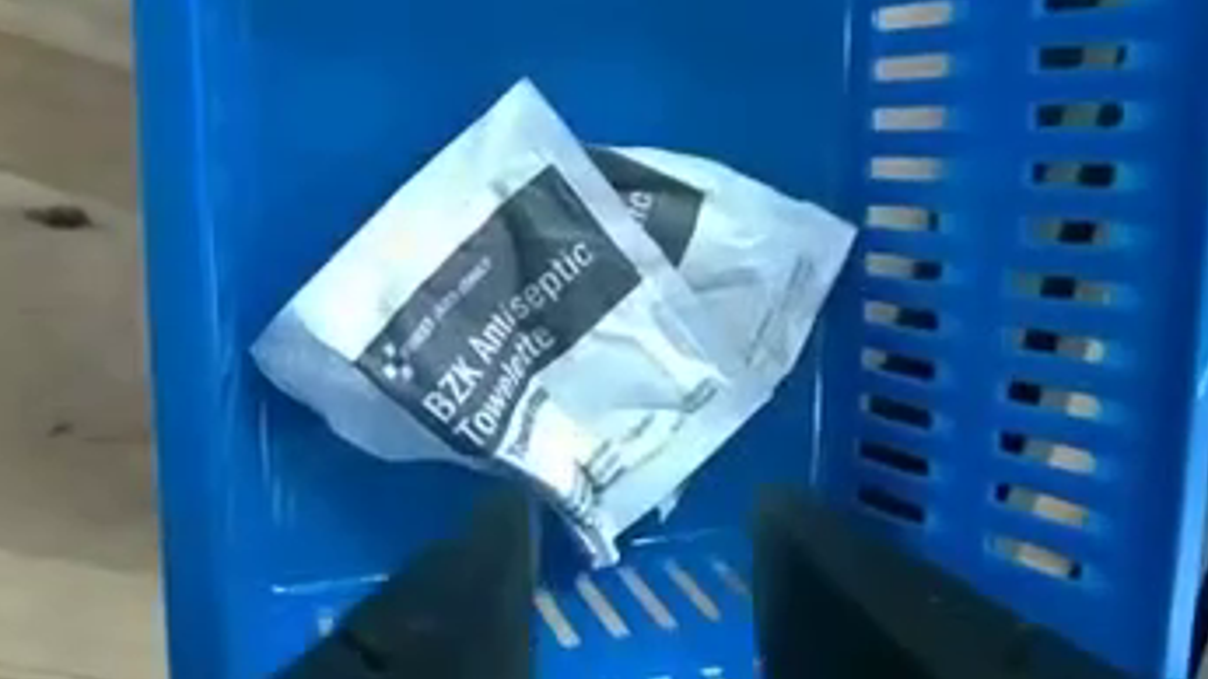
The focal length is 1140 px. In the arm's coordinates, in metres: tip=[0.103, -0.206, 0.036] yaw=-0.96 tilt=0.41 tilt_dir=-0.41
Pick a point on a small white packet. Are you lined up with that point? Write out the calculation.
Small white packet: at (502, 344)
Going straight down, the gripper lands at: (544, 445)
Gap right in the picture ≈ -0.004 m
Gap up in the picture ≈ 0.011 m
Picture right, in the arm's axes = (cos(yaw), sin(yaw)) = (cos(-0.96), sin(-0.96)) = (0.574, -0.819)
Picture up, in the arm's axes = (-sin(yaw), cos(yaw)) = (0.819, 0.574)
Move = gap right × picture right + gap up × picture up = -0.004 × (0.574, -0.819) + 0.011 × (0.819, 0.574) = (0.007, 0.010) m
Target = tip + move = (0.103, -0.206) + (0.007, 0.010) = (0.110, -0.196) m
Distance to move = √(0.007² + 0.010²) = 0.012 m
Lined up (within 0.02 m)? 0.012 < 0.02, so yes
